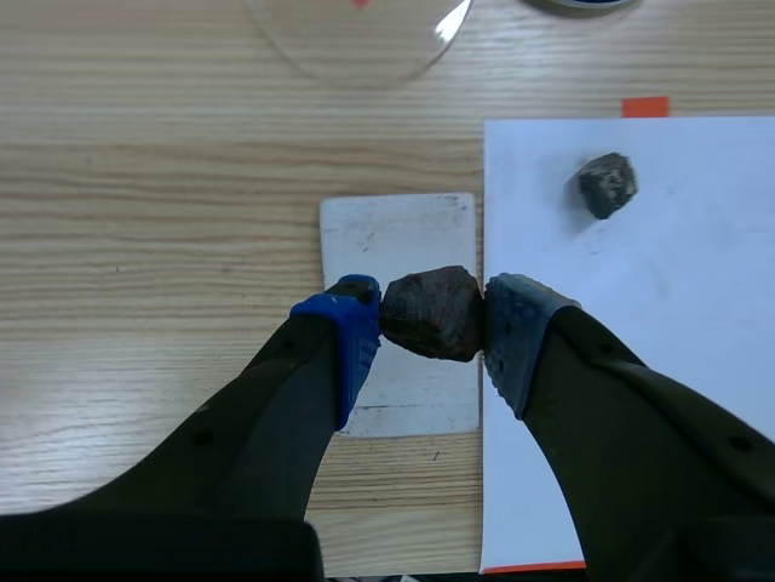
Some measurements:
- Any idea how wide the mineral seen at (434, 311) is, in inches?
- 1.2 in wide.
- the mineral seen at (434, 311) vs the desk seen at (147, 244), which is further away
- The farther one is the desk.
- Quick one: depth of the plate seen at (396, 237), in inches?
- Its depth is about 7.6 in.
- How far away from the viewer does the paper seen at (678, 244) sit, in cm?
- 20.7 cm or so.
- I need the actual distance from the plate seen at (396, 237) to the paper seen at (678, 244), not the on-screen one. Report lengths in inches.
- 4.9 in
